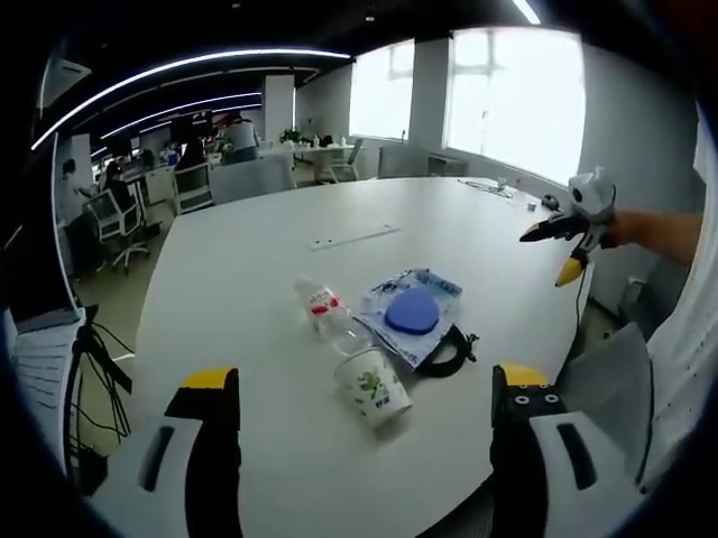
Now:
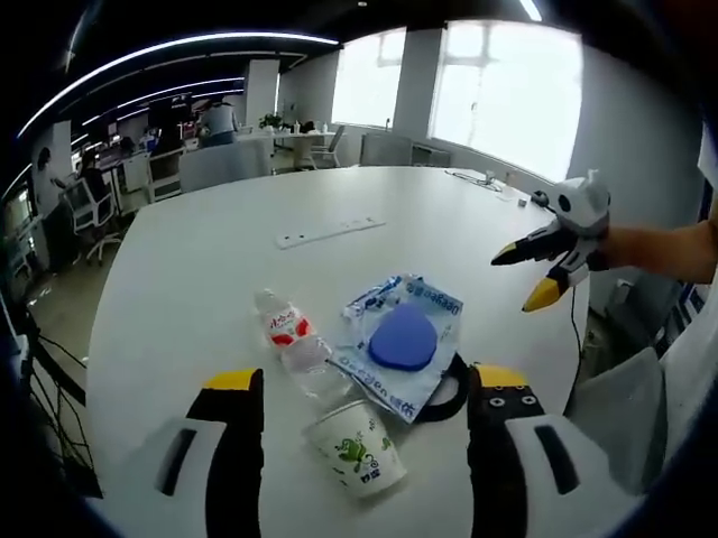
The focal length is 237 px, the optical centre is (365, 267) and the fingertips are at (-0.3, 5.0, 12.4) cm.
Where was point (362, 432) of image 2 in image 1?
[378, 367]
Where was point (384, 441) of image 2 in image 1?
[394, 377]
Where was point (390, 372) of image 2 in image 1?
[401, 334]
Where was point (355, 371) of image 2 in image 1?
[374, 328]
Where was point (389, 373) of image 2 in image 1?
[400, 334]
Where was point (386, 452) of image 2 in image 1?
[395, 385]
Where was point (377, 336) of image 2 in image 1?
[391, 309]
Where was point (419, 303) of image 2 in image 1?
[425, 288]
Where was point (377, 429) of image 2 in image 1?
[388, 368]
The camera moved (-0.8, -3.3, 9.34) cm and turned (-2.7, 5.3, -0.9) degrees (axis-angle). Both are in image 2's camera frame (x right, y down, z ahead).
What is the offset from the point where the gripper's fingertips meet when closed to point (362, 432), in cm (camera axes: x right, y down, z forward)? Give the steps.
In image 1: (378, 367)
Lens distortion: too large to triangulate
Depth by eye ≈ 15.8 cm
Right of the camera ≈ -0.2 cm
Down from the camera ≈ 13.4 cm
Offset = (right, down, depth) − fingertips = (-0.2, 13.4, 15.8) − (-0.3, 5.0, 12.4) = (0.1, 8.4, 3.4) cm
Between the fingers? no
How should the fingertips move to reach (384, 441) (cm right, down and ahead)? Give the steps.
In image 1: (394, 377)
Lens distortion: too large to triangulate
Depth by eye ≈ 15.9 cm
Right of the camera ≈ 1.6 cm
Down from the camera ≈ 14.6 cm
Offset = (right, down, depth) − fingertips = (1.6, 14.6, 15.9) − (-0.3, 5.0, 12.4) = (1.9, 9.6, 3.5) cm
Between the fingers? no
